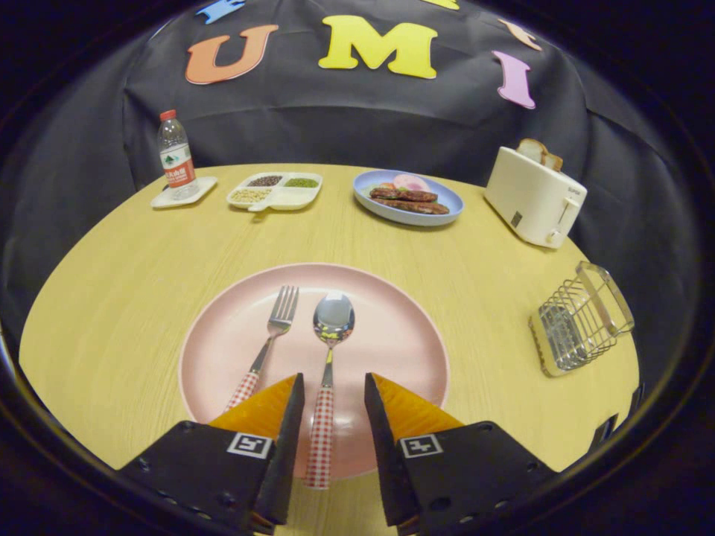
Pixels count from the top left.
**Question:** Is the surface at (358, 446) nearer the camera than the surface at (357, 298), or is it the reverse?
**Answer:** the surface at (358, 446)

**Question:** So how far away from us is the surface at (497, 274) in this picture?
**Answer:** approximately 30.0 cm

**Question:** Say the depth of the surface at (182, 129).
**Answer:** approximately 28.1 cm

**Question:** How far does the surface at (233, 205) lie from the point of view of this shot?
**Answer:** approximately 36.1 cm

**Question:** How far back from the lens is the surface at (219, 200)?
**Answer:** approximately 37.2 cm

